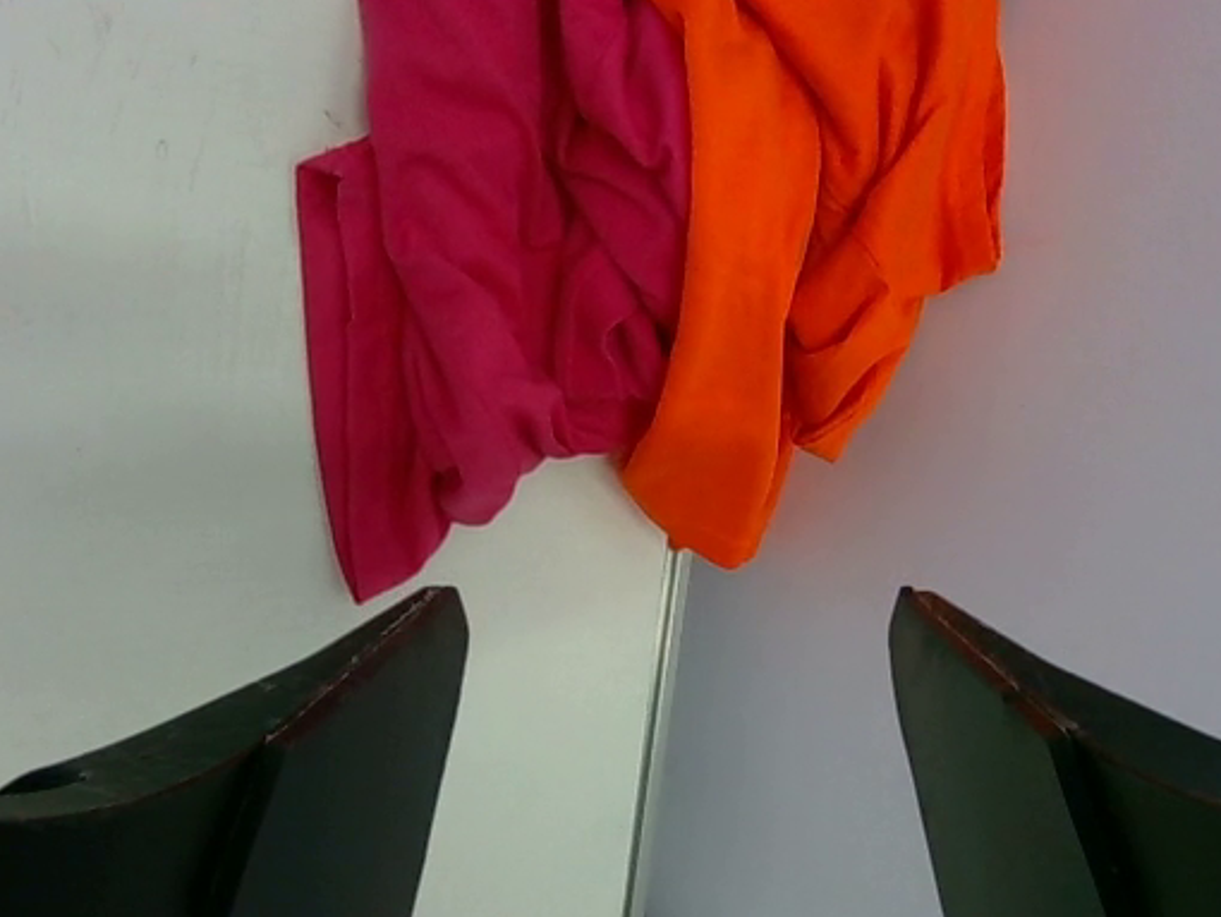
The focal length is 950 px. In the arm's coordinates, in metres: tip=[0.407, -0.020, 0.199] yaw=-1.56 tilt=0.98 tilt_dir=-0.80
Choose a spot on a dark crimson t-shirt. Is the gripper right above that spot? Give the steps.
Dark crimson t-shirt: at (489, 266)
Where the gripper would land: (196, 441)
Offset right in the image ≈ 0.092 m
Offset up in the image ≈ 0.049 m
Image right, in the arm's axes = (cos(yaw), sin(yaw)) = (cos(-1.56), sin(-1.56)) = (0.011, -1.000)
Image up, in the arm's axes = (-sin(yaw), cos(yaw)) = (1.000, 0.011)
Move = offset right × image right + offset up × image up = 0.092 × (0.011, -1.000) + 0.049 × (1.000, 0.011) = (0.050, -0.091) m
New position = tip + move = (0.407, -0.020) + (0.050, -0.091) = (0.457, -0.111) m
Distance to move = √(0.050² + (-0.091)²) = 0.104 m
Lined up (within 0.02 m)? 0.104 ≥ 0.02, so no
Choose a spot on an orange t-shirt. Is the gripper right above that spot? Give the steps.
Orange t-shirt: at (824, 171)
Where the gripper would land: (196, 441)
Offset right in the image ≈ 0.213 m
Offset up in the image ≈ 0.083 m
Image right, in the arm's axes = (cos(yaw), sin(yaw)) = (cos(-1.56), sin(-1.56)) = (0.011, -1.000)
Image up, in the arm's axes = (-sin(yaw), cos(yaw)) = (1.000, 0.011)
Move = offset right × image right + offset up × image up = 0.213 × (0.011, -1.000) + 0.083 × (1.000, 0.011) = (0.085, -0.212) m
New position = tip + move = (0.407, -0.020) + (0.085, -0.212) = (0.492, -0.232) m
Distance to move = √(0.085² + (-0.212)²) = 0.228 m
Lined up (within 0.02 m)? 0.228 ≥ 0.02, so no
